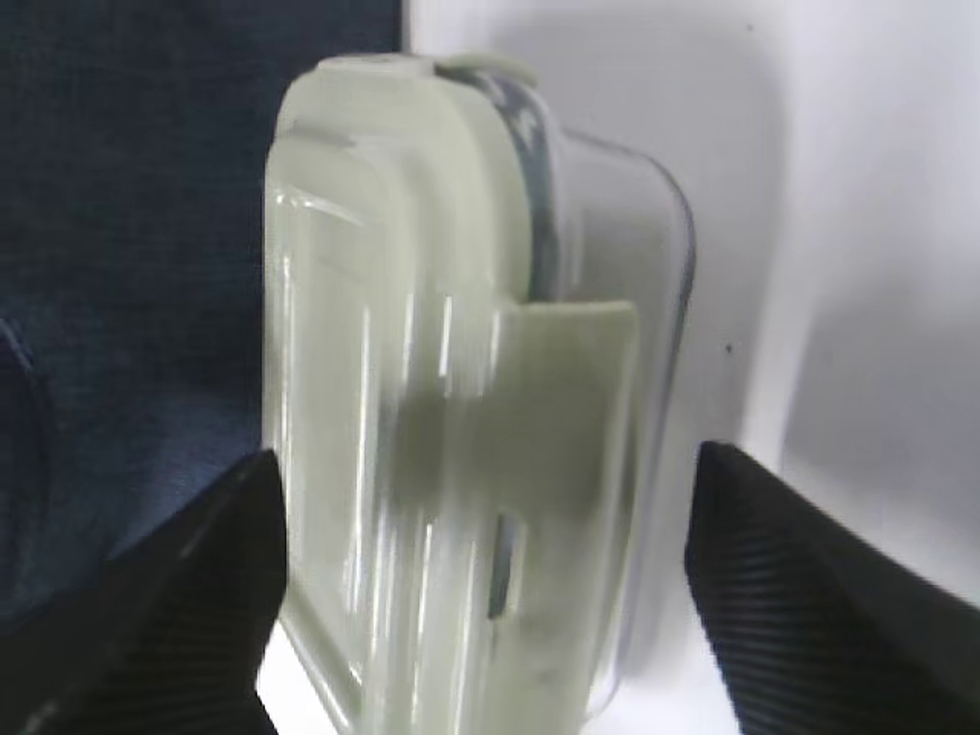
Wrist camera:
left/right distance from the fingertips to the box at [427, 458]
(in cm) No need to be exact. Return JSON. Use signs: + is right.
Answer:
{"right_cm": -1}
